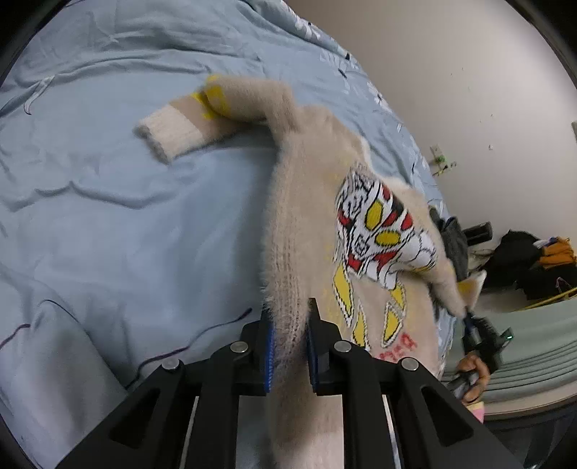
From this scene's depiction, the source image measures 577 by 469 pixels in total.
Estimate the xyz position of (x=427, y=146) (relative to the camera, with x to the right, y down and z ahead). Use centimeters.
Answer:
(117.1, -83.1, 142.4)

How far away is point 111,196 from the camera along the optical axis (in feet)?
0.508

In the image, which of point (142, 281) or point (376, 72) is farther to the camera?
point (376, 72)

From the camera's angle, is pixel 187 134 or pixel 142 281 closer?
pixel 142 281

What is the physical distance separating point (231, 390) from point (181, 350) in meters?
0.087

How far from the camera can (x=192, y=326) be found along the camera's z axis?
0.135 m

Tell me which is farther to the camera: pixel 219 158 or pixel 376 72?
pixel 376 72

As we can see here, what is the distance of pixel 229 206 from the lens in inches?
7.18

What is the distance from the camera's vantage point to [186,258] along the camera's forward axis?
164 millimetres

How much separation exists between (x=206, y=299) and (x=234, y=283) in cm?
2.4

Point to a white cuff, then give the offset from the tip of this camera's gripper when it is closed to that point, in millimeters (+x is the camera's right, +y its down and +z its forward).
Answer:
(169, 133), offset (-126, -156, 60)

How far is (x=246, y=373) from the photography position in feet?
0.222

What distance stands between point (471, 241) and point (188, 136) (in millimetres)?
1978

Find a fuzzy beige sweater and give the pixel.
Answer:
(309, 201)

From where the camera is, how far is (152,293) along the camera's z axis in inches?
5.83

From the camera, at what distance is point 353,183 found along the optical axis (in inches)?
7.66

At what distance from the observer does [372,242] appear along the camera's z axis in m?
0.219

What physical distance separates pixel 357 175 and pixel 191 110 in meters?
0.206

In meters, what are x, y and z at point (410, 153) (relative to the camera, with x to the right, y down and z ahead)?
(0.440, -0.330, 0.645)
